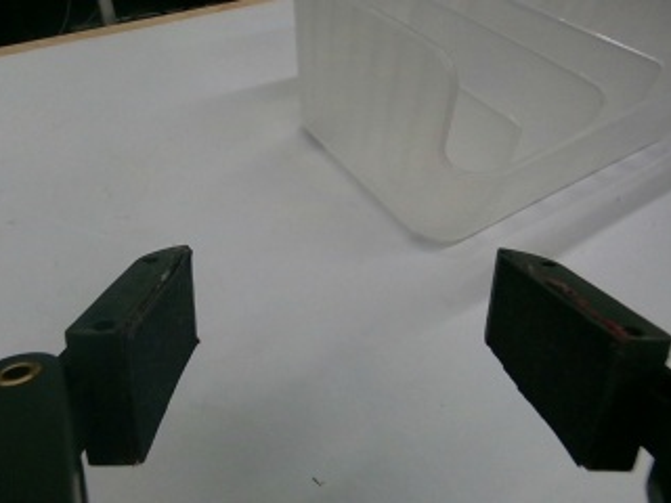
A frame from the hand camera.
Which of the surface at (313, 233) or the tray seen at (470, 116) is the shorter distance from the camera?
the surface at (313, 233)

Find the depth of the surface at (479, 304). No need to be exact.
0.21 meters

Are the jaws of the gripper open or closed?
The jaws of the gripper are open.

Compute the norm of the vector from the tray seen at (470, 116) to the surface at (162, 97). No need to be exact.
0.20 meters

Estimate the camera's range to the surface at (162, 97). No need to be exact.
0.29 meters

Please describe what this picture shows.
The picture shows two dark gripper jaws above a white surface, with a translucent plastic container with dividers standing beyond them.

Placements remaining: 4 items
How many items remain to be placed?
There are 4 items remaining to be placed.

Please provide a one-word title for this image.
Gripper

